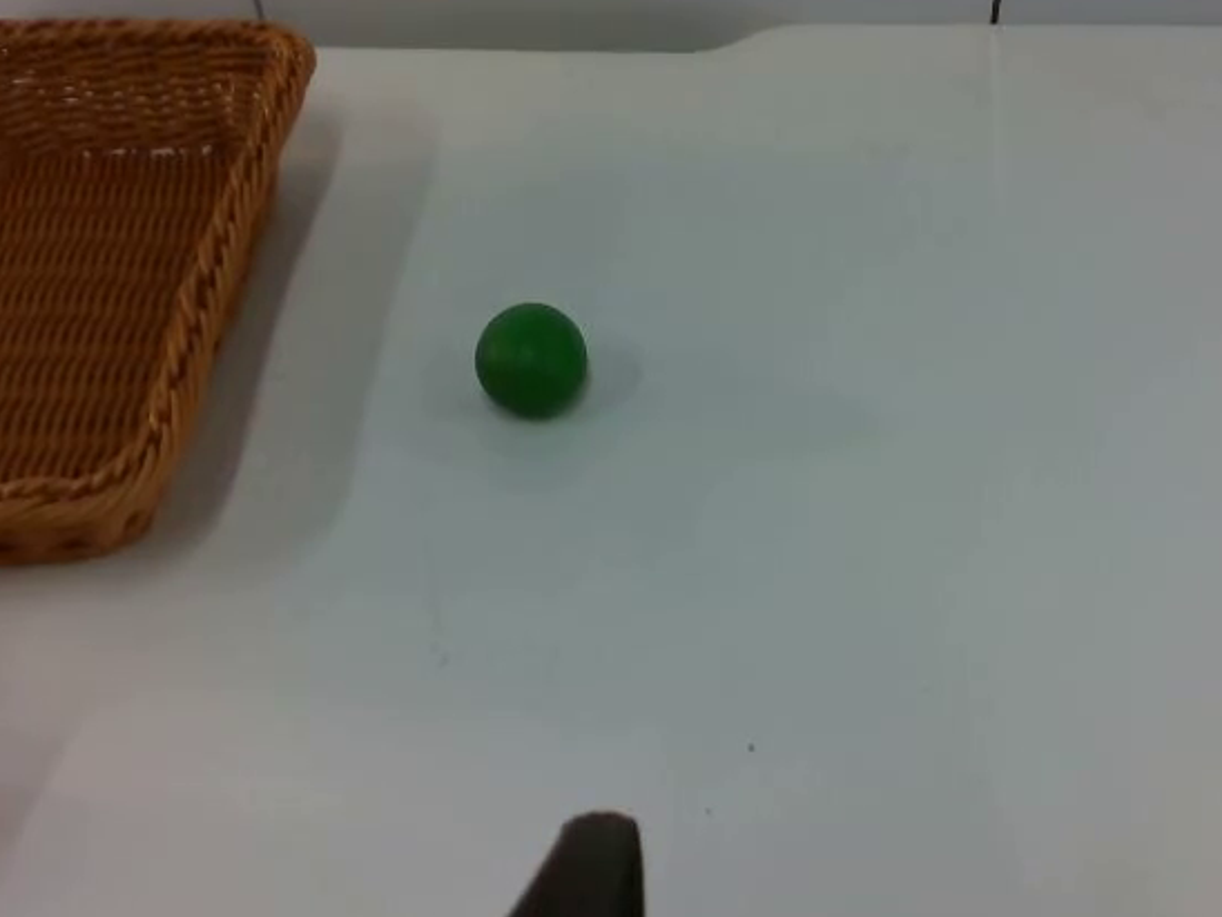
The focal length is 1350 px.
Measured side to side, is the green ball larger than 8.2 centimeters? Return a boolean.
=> False
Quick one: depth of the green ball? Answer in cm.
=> 52.6
